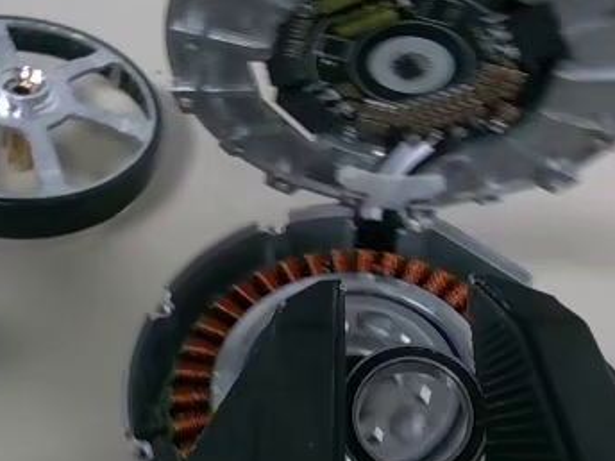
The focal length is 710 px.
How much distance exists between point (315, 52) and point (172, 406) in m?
0.077

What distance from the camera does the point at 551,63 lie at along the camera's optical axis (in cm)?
12.3

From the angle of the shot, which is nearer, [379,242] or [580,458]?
[580,458]

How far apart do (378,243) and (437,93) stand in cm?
4.9

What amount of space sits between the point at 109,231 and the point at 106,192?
0.013 m

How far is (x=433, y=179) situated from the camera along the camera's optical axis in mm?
155

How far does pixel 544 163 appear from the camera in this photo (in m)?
0.143

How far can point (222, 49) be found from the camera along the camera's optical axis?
5.31 inches

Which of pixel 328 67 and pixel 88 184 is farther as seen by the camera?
pixel 88 184

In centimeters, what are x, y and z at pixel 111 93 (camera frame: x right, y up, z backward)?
(-6.5, 4.6, -23.6)

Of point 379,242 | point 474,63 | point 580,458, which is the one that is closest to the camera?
point 580,458

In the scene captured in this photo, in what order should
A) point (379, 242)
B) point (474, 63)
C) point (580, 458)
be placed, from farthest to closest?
point (379, 242)
point (474, 63)
point (580, 458)

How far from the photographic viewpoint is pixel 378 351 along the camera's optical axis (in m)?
0.152

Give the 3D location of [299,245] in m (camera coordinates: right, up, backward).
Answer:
(-0.002, -0.004, -0.176)

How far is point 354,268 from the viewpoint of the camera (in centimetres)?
17.0

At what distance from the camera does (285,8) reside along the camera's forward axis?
0.411ft

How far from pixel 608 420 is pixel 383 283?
0.100 meters

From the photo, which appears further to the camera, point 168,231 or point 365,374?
point 168,231

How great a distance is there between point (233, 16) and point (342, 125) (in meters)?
0.034

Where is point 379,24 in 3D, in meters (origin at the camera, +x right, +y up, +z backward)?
(0.013, 0.037, -0.125)

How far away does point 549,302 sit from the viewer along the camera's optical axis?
0.267ft

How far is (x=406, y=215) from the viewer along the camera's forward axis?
16.8 centimetres

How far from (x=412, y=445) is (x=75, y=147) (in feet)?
0.462
